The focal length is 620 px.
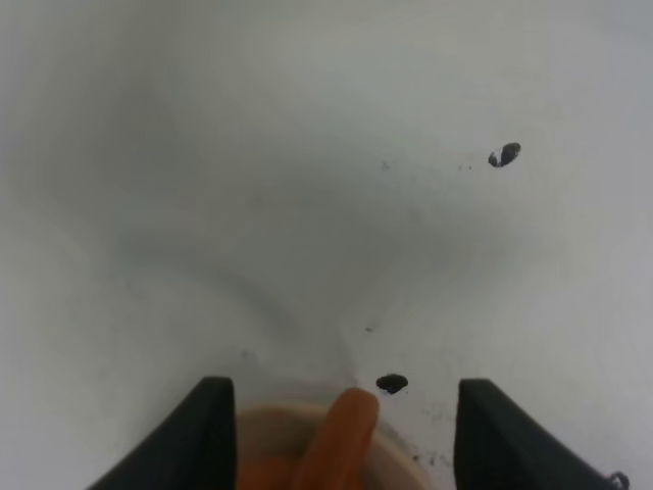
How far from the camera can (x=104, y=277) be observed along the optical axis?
194 mm

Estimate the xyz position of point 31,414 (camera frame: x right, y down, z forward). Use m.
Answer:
(-0.097, 0.058, 0.206)

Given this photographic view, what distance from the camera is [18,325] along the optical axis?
8.12 inches

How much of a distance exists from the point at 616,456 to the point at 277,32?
15.1cm

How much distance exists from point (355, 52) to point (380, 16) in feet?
0.038

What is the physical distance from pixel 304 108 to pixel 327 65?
1.4 centimetres

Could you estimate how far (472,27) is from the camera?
0.172m

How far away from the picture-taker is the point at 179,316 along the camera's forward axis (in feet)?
0.627

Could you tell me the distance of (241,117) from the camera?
0.604ft

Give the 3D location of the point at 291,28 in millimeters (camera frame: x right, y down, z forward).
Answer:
(-10, -61, 180)

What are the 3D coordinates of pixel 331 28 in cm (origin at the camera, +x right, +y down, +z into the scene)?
(0.1, -6.0, 17.8)

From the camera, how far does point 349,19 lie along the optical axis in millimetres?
177

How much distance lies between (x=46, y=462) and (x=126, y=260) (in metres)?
0.074

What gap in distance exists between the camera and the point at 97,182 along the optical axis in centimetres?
19.6

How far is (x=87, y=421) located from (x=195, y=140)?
9.7 centimetres

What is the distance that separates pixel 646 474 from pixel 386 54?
0.443ft

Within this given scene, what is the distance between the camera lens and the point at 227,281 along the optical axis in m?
0.190

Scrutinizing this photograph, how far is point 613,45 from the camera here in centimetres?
16.6
